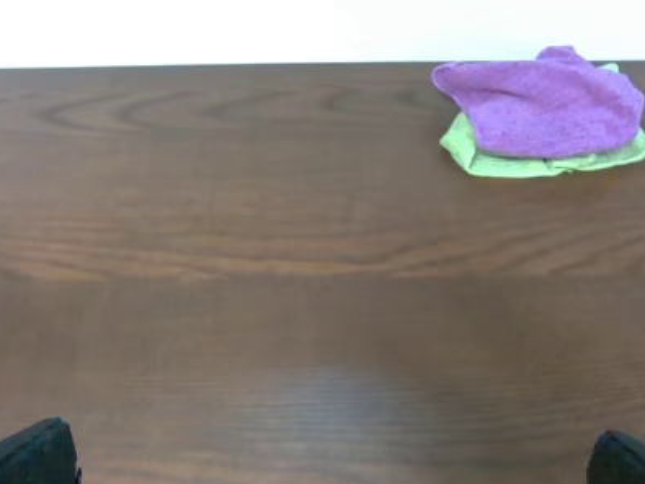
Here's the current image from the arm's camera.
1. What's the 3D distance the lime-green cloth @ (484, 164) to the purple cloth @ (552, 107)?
approx. 93 mm
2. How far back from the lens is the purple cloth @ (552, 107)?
approx. 543 mm
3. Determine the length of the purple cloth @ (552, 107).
approx. 171 mm
